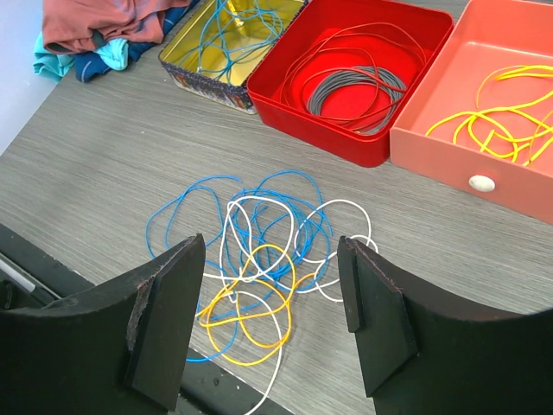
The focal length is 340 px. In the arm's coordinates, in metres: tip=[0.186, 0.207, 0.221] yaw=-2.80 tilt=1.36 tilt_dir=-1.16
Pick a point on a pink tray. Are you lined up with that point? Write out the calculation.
Pink tray: at (498, 34)
Going straight down, the gripper lands at: (340, 319)
Gap right in the image ≈ 0.208 m
Gap up in the image ≈ 0.300 m
Image right, in the arm's axes = (cos(yaw), sin(yaw)) = (cos(-2.80), sin(-2.80)) = (-0.942, -0.335)
Image up, in the arm's axes = (-sin(yaw), cos(yaw)) = (0.335, -0.942)
Move = gap right × image right + gap up × image up = 0.208 × (-0.942, -0.335) + 0.300 × (0.335, -0.942) = (-0.095, -0.352) m
Target = tip + move = (0.186, 0.207) + (-0.095, -0.352) = (0.091, -0.145) m
Distance to move = √((-0.095)² + (-0.352)²) = 0.365 m
Lined up (within 0.02 m)? 0.365 ≥ 0.02, so no
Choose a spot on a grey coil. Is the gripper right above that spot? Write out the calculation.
Grey coil: at (342, 78)
Going straight down, the gripper lands at: (340, 319)
Gap right in the image ≈ 0.029 m
Gap up in the image ≈ 0.293 m
Image right, in the arm's axes = (cos(yaw), sin(yaw)) = (cos(-2.80), sin(-2.80)) = (-0.942, -0.335)
Image up, in the arm's axes = (-sin(yaw), cos(yaw)) = (0.335, -0.942)
Move = gap right × image right + gap up × image up = 0.029 × (-0.942, -0.335) + 0.293 × (0.335, -0.942) = (0.071, -0.286) m
Target = tip + move = (0.186, 0.207) + (0.071, -0.286) = (0.257, -0.079) m
Distance to move = √(0.071² + (-0.286)²) = 0.295 m
Lined up (within 0.02 m)? 0.295 ≥ 0.02, so no
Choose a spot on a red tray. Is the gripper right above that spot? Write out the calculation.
Red tray: at (323, 17)
Going straight down, the gripper lands at: (340, 319)
Gap right in the image ≈ 0.015 m, after correcting for the viewing angle (in raw pixels, the point is left of the landing spot)
Gap up in the image ≈ 0.392 m
Image right, in the arm's axes = (cos(yaw), sin(yaw)) = (cos(-2.80), sin(-2.80)) = (-0.942, -0.335)
Image up, in the arm's axes = (-sin(yaw), cos(yaw)) = (0.335, -0.942)
Move = gap right × image right + gap up × image up = 0.015 × (-0.942, -0.335) + 0.392 × (0.335, -0.942) = (0.117, -0.374) m
Target = tip + move = (0.186, 0.207) + (0.117, -0.374) = (0.303, -0.167) m
Distance to move = √(0.117² + (-0.374)²) = 0.392 m
Lined up (within 0.02 m)? 0.392 ≥ 0.02, so no
